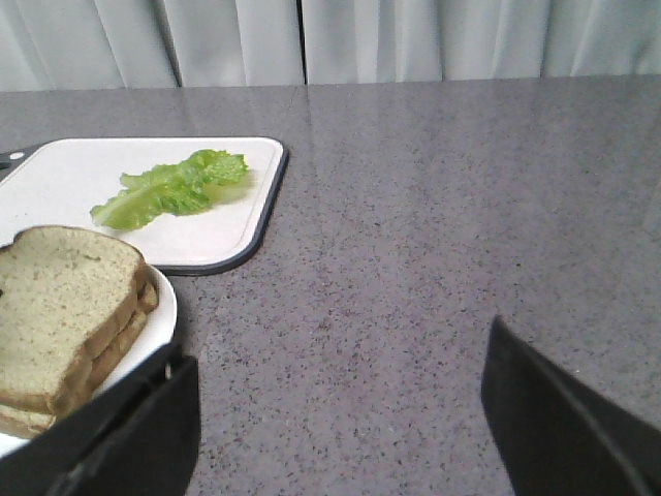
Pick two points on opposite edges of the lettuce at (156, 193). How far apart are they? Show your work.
Physical span ≈ 15.1 cm
Edge pixels: (91, 214), (247, 166)
Apparent span = sqrt((247 - 91)^2 + (214 - 166)^2) = 163 px
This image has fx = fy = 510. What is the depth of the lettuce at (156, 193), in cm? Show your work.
Distance from the camera = focal length * physical span / apparent span = 510 * 15.1 / 163 = 47.2 cm
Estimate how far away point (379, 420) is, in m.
0.309
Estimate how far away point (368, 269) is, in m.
0.419
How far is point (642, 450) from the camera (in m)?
0.069
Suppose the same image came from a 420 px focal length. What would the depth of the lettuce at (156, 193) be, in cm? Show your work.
Distance from the camera = focal length * physical span / apparent span = 420 * 15.1 / 163 = 38.9 cm
